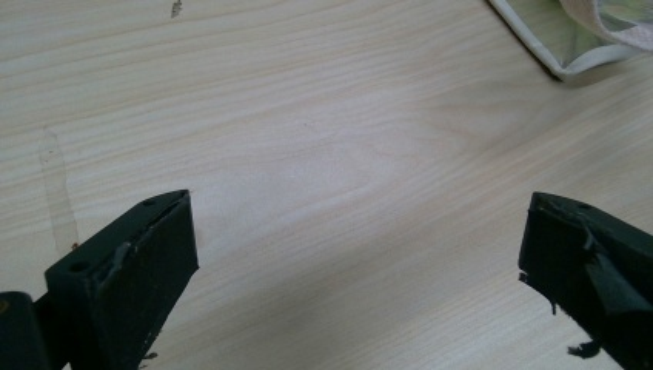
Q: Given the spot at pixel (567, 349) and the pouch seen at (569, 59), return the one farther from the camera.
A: The pouch seen at (569, 59)
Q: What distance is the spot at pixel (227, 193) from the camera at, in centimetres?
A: 17 cm
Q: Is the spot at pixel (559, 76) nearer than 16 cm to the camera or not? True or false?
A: False
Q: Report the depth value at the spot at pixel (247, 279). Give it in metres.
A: 0.15 m
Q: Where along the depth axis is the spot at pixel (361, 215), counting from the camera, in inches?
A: 7 in
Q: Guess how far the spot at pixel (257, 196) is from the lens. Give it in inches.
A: 7 in
